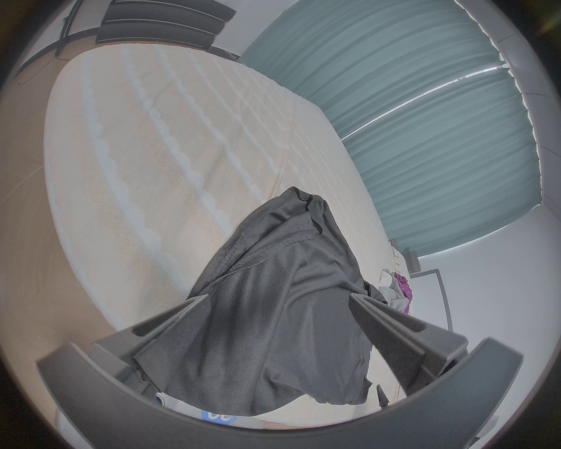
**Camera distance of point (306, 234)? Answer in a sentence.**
The photo places point (306, 234) at a depth of 0.270 m.

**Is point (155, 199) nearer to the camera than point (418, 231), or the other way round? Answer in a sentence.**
Between point (418, 231) and point (155, 199), the one closer to the camera is point (155, 199).

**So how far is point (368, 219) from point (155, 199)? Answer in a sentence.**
The estimated distance from point (155, 199) to point (368, 219) is 0.908 m.

